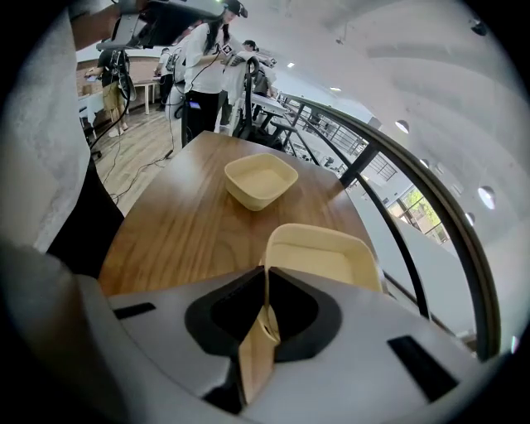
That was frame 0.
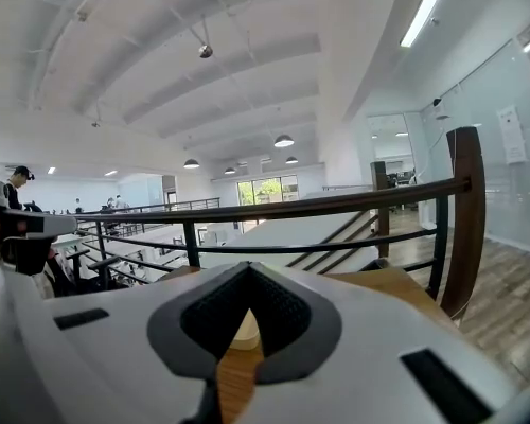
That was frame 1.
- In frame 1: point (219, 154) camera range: 591 cm.
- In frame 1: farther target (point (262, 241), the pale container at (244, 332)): Point (262, 241).
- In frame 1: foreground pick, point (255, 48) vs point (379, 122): Point (255, 48).
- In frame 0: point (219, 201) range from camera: 23 cm.
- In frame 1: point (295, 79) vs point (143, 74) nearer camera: Point (143, 74).
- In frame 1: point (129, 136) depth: 400 cm.
